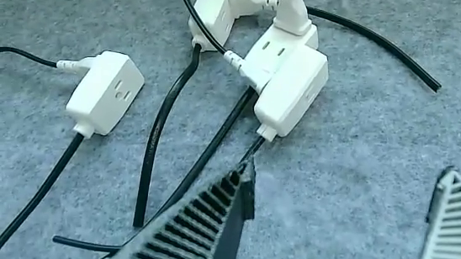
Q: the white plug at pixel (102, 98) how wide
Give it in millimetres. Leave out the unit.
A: 31
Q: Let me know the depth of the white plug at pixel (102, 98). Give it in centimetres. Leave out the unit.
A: 22.6
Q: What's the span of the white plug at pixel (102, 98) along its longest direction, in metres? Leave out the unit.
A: 0.054
